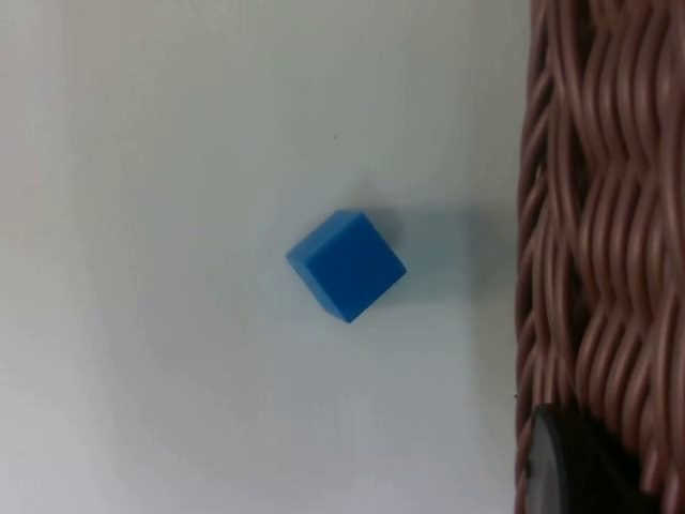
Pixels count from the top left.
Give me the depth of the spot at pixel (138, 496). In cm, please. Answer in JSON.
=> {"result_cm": 25.0}
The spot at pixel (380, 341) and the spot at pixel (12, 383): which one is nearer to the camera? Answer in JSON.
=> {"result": "spot at pixel (12, 383)"}
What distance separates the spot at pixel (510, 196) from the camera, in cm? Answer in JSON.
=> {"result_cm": 29.0}
